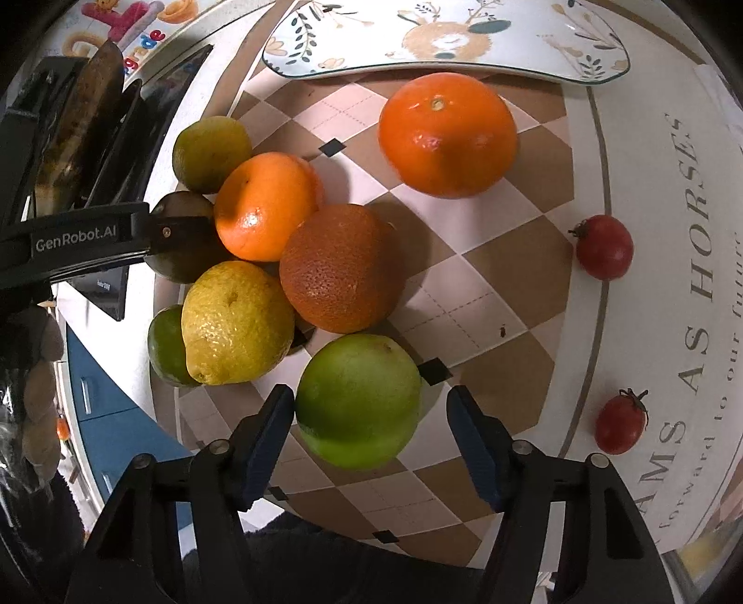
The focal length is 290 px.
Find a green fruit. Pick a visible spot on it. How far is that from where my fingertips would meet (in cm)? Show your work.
Where the fingertips would meet: pixel (372, 394), depth: about 12.9 cm
Green fruit: pixel (357, 407), depth: about 9.5 cm
Forward = object depth - fingertip depth = 9.5 - 12.9 = -3.4 cm
Right of the fingertips: about -0.5 cm
Down from the fingertips: about -0.5 cm
Total distance = sqrt(forward^2 + right^2 + down^2) = sqrt((-3.4)^2 + (-0.5)^2 + (-0.5)^2) = 3.5 cm
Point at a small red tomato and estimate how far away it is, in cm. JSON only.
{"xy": [604, 250], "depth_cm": 9.2}
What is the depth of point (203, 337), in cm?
11.3
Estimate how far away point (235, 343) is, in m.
0.116
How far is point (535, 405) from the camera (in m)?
0.123
